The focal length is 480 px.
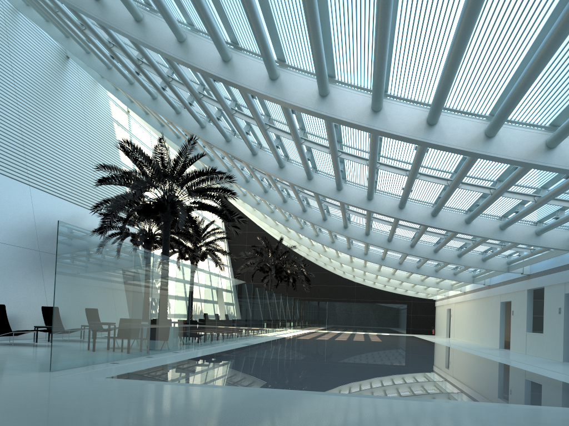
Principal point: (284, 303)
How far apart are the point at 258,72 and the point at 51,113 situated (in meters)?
15.9

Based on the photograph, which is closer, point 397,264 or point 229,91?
point 229,91

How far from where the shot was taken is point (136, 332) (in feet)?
37.9

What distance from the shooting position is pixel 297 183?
1470 centimetres

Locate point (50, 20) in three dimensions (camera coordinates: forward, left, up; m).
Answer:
(15.17, 7.32, 8.85)

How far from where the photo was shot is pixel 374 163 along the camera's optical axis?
11.0 metres

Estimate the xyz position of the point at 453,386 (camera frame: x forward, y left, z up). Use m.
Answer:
(8.99, -3.13, -1.55)

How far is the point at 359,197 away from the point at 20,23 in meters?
16.2

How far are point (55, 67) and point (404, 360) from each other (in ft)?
64.9

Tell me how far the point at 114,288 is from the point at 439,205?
8407 mm

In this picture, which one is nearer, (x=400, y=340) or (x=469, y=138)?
(x=469, y=138)

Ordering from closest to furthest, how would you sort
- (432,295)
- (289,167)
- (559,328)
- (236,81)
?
(236,81)
(289,167)
(559,328)
(432,295)

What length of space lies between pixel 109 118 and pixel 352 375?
2248cm

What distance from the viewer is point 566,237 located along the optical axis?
13.5 m

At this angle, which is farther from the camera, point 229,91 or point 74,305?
point 229,91

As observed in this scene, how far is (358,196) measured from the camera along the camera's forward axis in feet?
47.2

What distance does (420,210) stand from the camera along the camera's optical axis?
1410 centimetres

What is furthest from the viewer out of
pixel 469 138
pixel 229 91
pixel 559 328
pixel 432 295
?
pixel 432 295

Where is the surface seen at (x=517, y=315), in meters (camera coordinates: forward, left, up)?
(20.76, -9.96, -0.55)

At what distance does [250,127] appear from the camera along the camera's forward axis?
13.6m

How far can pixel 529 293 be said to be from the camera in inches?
771

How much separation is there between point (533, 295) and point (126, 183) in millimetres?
17151

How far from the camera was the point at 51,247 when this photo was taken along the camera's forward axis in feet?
62.0
